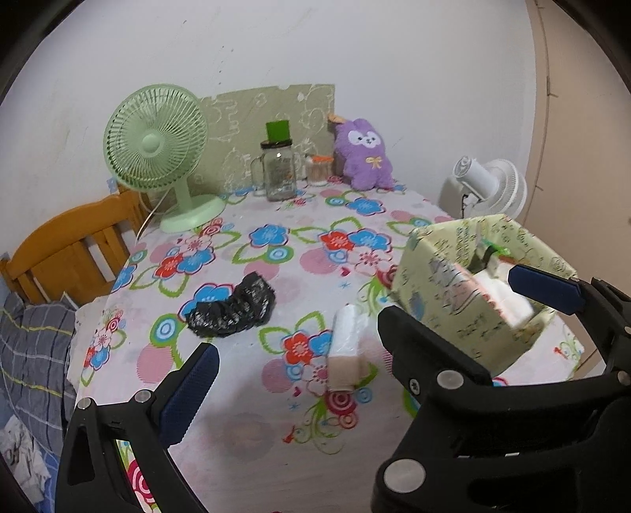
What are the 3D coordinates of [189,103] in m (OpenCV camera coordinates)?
(-0.227, -0.302, 0.302)

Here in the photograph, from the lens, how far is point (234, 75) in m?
0.428

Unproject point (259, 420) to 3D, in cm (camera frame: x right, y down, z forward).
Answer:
(-5.3, 13.1, 18.8)

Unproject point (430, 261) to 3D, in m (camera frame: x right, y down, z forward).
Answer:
(0.104, -0.013, 0.210)

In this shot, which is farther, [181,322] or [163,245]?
[163,245]

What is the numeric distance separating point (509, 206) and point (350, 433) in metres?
0.788

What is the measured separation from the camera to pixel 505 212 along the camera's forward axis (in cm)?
58.7

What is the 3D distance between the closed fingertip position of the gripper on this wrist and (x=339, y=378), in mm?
99

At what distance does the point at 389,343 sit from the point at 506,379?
0.738ft

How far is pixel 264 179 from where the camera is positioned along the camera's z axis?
51.7 cm

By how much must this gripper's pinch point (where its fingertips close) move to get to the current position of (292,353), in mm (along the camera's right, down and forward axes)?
(-27, 47, 113)

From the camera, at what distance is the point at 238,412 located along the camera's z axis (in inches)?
7.59

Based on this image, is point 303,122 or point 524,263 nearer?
point 524,263

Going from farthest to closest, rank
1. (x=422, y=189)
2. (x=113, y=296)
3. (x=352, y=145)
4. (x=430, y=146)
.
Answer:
(x=422, y=189) → (x=430, y=146) → (x=352, y=145) → (x=113, y=296)

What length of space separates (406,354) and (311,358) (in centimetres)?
18.1

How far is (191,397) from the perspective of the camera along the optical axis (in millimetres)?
79

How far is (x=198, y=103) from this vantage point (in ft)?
1.032

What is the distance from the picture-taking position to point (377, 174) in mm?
561

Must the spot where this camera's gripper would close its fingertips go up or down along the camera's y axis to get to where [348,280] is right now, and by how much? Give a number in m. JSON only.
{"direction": "up", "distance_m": 0.028}

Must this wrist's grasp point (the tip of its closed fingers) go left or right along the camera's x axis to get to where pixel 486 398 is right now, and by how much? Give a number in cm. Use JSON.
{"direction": "right", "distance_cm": 3.9}

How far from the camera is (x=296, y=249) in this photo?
38.7 centimetres

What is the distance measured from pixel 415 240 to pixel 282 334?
0.567 ft

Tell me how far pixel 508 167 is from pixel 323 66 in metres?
0.680

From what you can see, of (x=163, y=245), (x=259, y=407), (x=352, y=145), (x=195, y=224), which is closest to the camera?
(x=259, y=407)

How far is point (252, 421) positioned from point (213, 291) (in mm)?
194

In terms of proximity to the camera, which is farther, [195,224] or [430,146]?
[430,146]

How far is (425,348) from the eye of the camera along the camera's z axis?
69 mm
